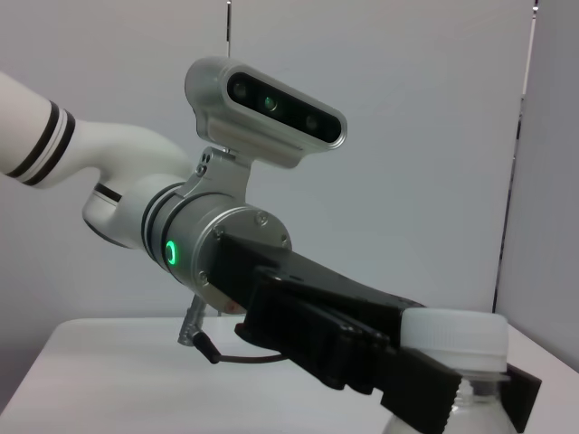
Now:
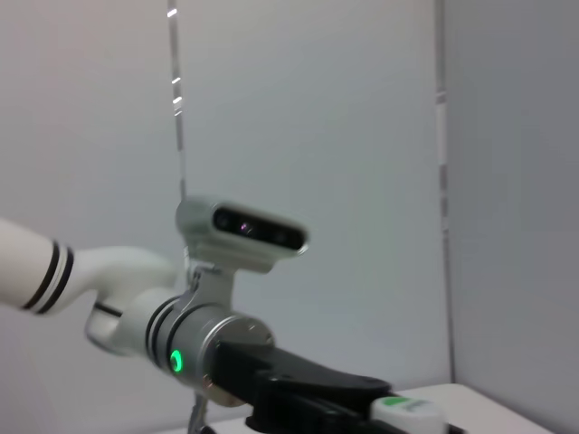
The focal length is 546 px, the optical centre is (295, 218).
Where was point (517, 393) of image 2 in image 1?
[564, 339]
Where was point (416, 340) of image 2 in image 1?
[460, 269]
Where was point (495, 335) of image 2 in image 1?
[550, 275]
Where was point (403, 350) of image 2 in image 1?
[445, 277]
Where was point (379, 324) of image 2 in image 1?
[423, 247]
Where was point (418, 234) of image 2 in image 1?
[482, 155]
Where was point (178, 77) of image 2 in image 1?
out of view
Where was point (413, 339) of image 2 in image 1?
[458, 268]
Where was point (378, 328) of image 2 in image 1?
[421, 252]
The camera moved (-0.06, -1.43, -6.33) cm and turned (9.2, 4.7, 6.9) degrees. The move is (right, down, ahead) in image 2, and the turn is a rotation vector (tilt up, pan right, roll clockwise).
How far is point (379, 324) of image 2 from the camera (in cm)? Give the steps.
In image 1: (423, 247)
Lens distortion: small
With the camera's turn undone = (423, 247) rotated by (-9.2, -4.7, -6.9) degrees = (386, 322)
Shift in x = 386 − 379 = 7 px, too small to triangulate
Depth by eye ≈ 82.3 cm
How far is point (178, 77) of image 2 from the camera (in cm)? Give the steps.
In image 1: out of view, so can't triangulate
Depth by eye ≈ 73.2 cm
